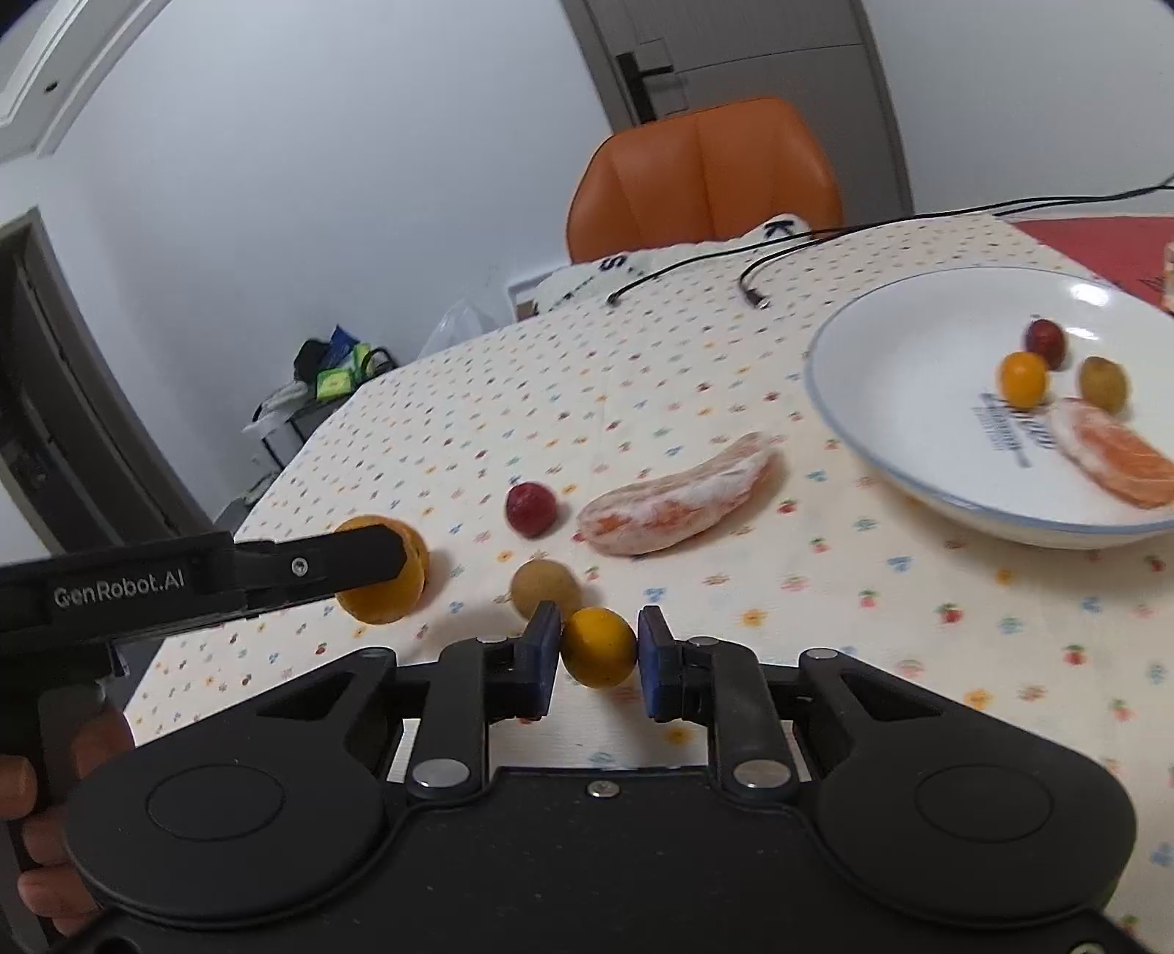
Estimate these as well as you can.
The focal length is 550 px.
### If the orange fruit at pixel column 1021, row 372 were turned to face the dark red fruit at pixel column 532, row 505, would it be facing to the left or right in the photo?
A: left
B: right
A

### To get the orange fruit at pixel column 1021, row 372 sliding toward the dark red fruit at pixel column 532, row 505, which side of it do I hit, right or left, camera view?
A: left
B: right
B

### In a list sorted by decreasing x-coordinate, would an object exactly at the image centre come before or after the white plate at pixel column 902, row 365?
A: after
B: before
A

